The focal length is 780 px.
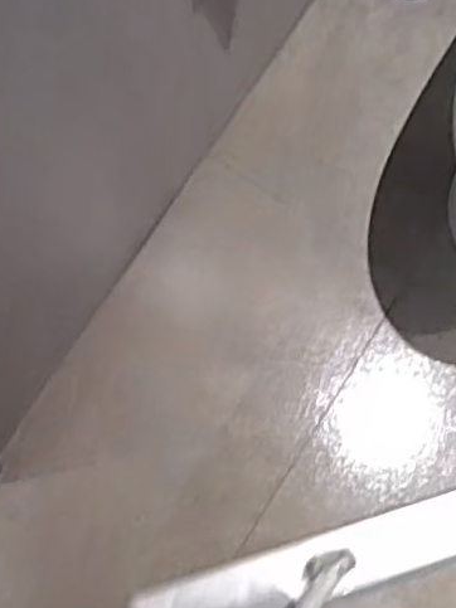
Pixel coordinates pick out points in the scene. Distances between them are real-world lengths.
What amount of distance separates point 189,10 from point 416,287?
1.628ft

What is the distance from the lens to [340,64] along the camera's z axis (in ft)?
4.301

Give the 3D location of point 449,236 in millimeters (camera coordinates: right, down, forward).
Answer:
(341, -102, 1196)

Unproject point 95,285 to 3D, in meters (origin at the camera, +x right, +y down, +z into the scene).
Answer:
(-0.187, -0.021, 1.165)

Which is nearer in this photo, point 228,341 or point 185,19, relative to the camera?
point 185,19

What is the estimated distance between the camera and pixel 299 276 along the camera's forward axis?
47.70 inches

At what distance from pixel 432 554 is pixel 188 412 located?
1.358 feet

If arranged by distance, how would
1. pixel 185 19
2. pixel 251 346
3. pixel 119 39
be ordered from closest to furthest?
pixel 119 39 < pixel 185 19 < pixel 251 346

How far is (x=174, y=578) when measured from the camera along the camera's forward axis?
42.48 inches

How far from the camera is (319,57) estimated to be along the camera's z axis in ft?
4.323

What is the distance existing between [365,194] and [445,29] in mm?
304

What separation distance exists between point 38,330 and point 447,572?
0.666 metres

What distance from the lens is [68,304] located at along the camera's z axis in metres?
1.127

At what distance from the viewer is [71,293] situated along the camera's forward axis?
1123mm

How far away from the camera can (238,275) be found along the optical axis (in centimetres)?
120.9

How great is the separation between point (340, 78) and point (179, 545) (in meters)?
0.775

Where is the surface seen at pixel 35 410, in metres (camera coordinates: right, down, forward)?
(-0.274, 0.159, 1.150)

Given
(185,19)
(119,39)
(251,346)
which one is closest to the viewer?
(119,39)

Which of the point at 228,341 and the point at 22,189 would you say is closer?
the point at 22,189

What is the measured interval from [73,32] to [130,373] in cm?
49.0

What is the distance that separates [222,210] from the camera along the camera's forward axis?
1.237 meters

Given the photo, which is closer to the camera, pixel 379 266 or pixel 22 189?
pixel 22 189

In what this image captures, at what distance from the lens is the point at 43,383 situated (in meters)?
1.149
